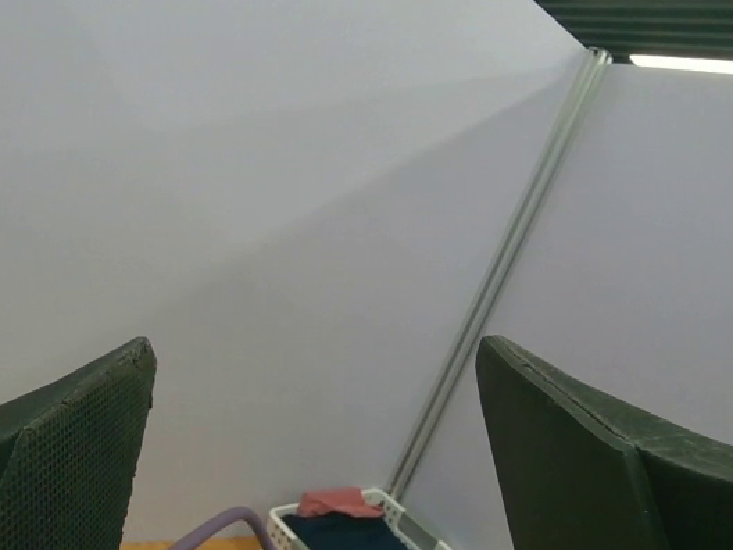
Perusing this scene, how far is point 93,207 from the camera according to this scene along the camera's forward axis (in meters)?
0.623

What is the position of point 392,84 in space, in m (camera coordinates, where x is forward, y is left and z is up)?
(0.803, -0.033, 0.256)

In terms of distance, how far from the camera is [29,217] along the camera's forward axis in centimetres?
58.7

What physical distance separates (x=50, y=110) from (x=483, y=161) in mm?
639

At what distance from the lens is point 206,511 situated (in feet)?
2.859

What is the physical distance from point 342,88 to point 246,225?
213 millimetres

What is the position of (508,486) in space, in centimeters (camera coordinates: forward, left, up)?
(13.0, -3.0, -4.5)

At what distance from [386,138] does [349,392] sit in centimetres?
40.4

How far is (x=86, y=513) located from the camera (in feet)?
0.317

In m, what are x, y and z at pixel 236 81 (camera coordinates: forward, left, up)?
(0.670, 0.149, 0.221)

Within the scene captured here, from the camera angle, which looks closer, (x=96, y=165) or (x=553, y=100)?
(x=96, y=165)

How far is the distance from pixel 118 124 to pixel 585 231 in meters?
0.726

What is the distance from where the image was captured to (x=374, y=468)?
42.34 inches

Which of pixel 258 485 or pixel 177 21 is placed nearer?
pixel 177 21

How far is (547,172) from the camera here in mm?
1043

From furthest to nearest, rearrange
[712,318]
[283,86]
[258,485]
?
1. [258,485]
2. [712,318]
3. [283,86]

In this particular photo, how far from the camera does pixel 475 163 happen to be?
95.7 centimetres

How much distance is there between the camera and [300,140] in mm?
750

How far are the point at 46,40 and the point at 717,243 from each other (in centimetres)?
86.5

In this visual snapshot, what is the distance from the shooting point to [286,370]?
0.868 metres

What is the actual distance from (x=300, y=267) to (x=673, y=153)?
58.4 cm

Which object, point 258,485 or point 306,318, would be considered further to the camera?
point 258,485

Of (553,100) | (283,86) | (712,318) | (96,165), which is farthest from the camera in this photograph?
(553,100)
